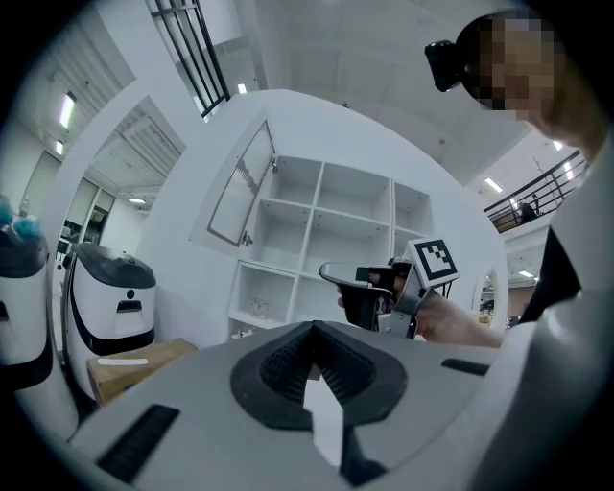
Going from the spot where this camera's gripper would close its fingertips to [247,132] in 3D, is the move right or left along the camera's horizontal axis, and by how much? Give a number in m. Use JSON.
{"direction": "left", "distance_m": 0.239}

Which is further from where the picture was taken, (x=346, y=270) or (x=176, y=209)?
(x=176, y=209)

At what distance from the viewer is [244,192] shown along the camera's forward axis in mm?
541

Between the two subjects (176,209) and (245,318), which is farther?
(176,209)

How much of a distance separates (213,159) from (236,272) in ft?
3.982

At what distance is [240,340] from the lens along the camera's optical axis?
7.4 cm

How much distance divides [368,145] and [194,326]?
2.011m

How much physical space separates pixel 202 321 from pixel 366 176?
1.373m

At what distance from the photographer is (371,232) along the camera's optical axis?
0.774 meters

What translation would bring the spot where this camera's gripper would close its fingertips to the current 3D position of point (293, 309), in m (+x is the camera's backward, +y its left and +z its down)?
(-0.495, 0.077, 0.225)

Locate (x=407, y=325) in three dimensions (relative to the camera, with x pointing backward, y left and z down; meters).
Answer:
(-0.145, -0.121, 0.098)

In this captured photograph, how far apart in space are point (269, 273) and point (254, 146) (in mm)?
656

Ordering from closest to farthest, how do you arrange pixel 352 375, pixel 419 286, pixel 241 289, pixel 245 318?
pixel 352 375 → pixel 419 286 → pixel 245 318 → pixel 241 289

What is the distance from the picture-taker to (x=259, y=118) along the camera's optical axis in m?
0.474

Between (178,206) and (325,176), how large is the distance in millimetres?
1247

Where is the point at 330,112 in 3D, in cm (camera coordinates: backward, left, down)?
(-127.3, -24.3, -150.0)

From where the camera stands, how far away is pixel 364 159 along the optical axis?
3.511ft

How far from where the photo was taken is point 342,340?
0.246ft

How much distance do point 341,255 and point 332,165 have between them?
1.752ft

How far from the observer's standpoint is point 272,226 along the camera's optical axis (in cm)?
89.7

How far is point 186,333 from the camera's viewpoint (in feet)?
2.383

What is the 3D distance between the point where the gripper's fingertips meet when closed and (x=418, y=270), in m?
0.133

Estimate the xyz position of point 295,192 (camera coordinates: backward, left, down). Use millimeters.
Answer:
(-966, 89, -375)

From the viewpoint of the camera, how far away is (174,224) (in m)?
0.947

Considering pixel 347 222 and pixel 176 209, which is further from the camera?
pixel 176 209

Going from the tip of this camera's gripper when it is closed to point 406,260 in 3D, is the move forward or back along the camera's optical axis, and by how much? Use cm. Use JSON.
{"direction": "forward", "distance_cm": 6.1}

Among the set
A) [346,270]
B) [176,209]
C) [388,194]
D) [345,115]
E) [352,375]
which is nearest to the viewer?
[352,375]
